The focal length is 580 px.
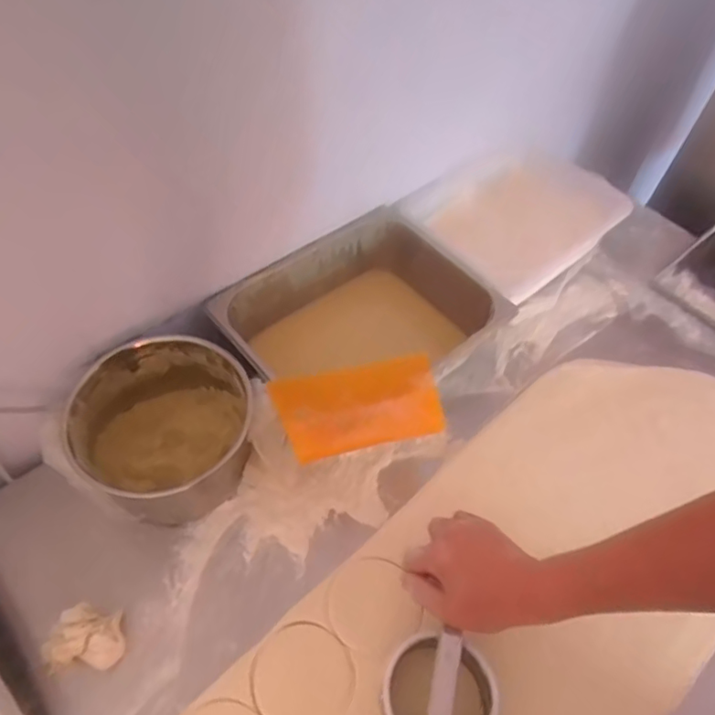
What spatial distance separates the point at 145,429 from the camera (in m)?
0.712

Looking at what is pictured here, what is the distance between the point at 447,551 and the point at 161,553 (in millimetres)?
339

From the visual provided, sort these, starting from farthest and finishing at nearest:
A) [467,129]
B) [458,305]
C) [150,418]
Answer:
[467,129]
[458,305]
[150,418]

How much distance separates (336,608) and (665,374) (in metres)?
0.551

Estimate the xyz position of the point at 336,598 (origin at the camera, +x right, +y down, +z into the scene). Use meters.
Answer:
(-0.023, 0.261, 0.631)

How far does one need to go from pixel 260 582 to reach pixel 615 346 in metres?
0.608

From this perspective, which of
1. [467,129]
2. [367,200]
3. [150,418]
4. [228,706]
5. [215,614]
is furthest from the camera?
[367,200]

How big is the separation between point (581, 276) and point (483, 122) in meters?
0.821

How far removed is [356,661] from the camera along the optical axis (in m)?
0.594

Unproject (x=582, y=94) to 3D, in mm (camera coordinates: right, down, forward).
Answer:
(548, -639, 1418)

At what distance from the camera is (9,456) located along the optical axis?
68.8 centimetres

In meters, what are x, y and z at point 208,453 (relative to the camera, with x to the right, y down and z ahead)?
(-0.171, 0.111, 0.671)

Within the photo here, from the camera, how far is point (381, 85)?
141.8 centimetres

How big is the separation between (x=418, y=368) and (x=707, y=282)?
580mm

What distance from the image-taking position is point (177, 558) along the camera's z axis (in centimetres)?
65.7

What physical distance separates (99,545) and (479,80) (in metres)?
1.260

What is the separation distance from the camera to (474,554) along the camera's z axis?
0.545 meters

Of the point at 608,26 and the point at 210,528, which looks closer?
the point at 210,528

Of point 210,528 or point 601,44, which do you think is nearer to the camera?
point 210,528

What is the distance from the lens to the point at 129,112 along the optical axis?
65.2 centimetres

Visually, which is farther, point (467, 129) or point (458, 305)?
point (467, 129)

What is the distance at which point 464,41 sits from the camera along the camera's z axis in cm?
123.0

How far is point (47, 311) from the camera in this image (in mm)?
691
